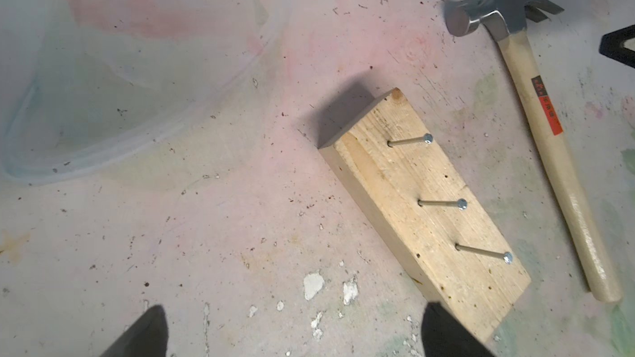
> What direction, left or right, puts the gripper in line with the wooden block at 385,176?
right
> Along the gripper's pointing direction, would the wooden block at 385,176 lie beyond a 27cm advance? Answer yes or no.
No.
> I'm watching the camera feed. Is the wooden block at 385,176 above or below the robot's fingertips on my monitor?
Above.
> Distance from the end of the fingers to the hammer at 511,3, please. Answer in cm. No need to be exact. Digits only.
38
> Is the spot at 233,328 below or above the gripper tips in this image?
Below.
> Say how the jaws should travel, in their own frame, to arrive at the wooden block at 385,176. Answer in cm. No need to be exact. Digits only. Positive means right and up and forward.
[8, -5, 14]
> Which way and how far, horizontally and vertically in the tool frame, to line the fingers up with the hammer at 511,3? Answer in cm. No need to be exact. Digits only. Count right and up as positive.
[24, 6]
